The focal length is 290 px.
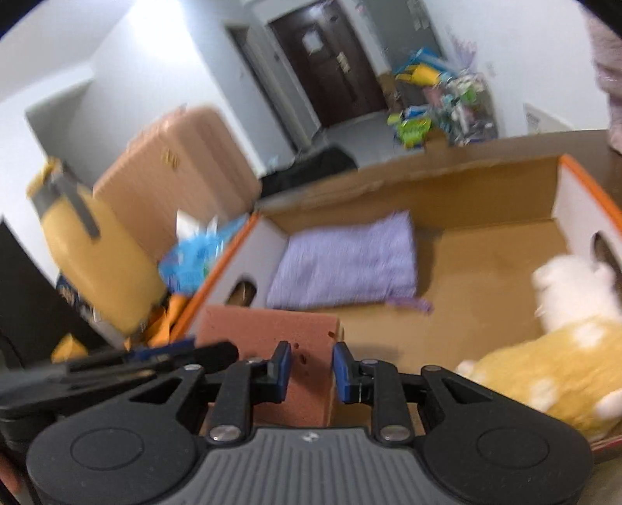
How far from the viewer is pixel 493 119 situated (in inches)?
53.51

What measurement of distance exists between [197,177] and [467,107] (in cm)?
176.5

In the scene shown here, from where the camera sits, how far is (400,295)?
22.2 cm

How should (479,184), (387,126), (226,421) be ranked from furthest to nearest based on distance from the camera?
(387,126)
(479,184)
(226,421)

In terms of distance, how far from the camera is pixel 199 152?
0.38 metres

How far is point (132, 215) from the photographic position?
0.46m

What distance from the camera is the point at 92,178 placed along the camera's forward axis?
9.800 feet

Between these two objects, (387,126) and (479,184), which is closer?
(479,184)

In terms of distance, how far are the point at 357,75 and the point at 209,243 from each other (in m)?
4.43

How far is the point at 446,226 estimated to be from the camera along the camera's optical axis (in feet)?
0.84

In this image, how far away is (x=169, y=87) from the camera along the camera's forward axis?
2.08 m

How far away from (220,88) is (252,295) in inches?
105.26

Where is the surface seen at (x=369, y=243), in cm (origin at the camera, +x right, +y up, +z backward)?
(5.1, 3.3, -25.4)

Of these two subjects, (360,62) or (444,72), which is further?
(360,62)

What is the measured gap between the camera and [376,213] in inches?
10.68

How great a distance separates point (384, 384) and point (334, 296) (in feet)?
0.55

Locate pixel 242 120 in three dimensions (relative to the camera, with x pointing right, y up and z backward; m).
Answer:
(-0.665, 1.535, -2.408)

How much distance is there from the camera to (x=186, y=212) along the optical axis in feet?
1.44

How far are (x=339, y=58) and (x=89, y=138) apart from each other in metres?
3.66

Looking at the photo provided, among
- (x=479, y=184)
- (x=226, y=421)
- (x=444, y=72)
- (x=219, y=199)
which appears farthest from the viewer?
(x=444, y=72)

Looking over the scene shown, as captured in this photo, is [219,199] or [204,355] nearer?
[204,355]

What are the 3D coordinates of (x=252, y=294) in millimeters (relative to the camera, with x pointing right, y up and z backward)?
(-57, -13, -276)

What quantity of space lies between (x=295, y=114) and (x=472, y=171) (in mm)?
4013
